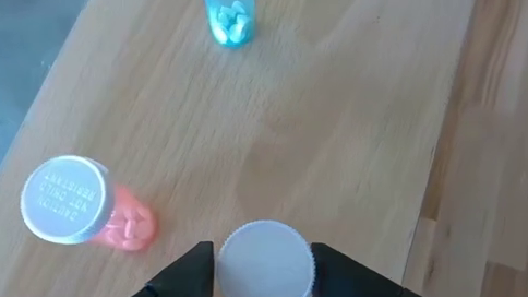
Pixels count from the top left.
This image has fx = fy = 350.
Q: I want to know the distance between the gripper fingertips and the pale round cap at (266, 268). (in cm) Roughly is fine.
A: roughly 2 cm
